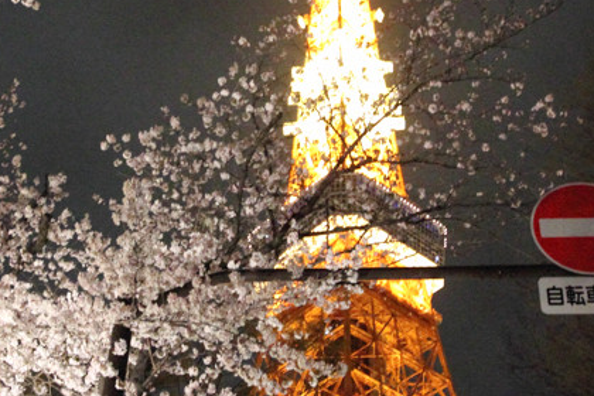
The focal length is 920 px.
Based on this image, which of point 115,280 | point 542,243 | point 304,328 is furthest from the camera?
point 304,328

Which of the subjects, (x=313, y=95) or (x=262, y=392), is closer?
(x=313, y=95)

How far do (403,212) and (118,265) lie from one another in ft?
8.09

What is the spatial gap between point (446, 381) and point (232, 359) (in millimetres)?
15030

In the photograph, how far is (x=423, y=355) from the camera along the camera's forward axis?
76.9 feet

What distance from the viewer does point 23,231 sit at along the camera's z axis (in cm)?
730

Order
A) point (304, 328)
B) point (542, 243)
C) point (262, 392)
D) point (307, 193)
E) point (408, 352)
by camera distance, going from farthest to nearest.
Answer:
point (408, 352)
point (304, 328)
point (262, 392)
point (307, 193)
point (542, 243)

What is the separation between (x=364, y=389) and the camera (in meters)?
21.3

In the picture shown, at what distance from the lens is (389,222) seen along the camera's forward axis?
6018 mm

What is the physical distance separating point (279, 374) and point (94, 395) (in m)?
4.69

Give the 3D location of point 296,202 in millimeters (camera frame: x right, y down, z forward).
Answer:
(-13, 35, 6147)

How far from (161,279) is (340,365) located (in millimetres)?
11802

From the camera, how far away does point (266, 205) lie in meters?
6.70

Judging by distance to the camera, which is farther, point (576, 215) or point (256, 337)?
point (256, 337)

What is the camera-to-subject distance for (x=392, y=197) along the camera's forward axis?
6.76 meters

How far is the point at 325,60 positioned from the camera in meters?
7.77

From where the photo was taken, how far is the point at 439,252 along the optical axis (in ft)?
23.8

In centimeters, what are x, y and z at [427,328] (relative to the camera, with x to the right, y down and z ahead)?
(331, 337, 2410)

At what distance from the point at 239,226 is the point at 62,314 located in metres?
1.72

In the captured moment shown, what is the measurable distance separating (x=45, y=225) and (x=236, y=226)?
150 centimetres

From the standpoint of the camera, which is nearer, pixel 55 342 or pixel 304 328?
pixel 55 342

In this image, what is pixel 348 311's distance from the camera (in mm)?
21172

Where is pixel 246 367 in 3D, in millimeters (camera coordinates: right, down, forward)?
(-409, 1353, 7329)
